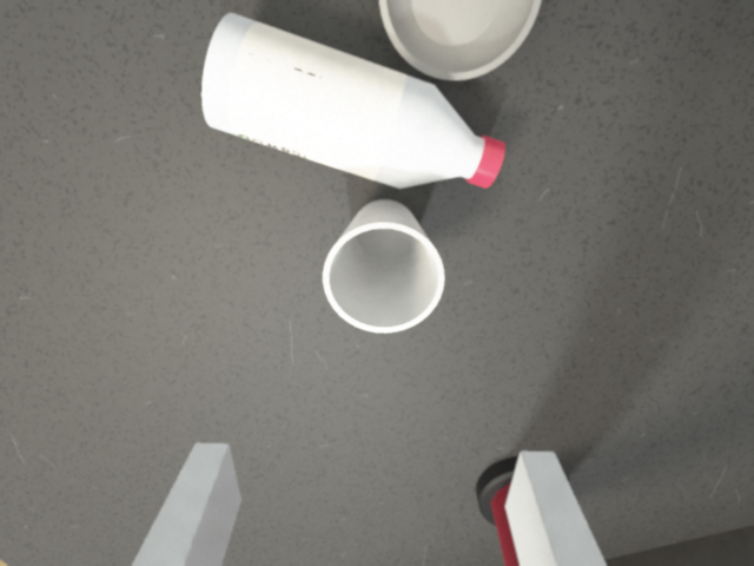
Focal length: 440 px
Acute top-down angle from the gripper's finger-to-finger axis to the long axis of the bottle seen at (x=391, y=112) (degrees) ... 17
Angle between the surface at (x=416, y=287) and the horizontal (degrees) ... 83
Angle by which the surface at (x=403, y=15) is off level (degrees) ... 40
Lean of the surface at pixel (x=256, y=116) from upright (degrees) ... 66
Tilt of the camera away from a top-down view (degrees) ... 25
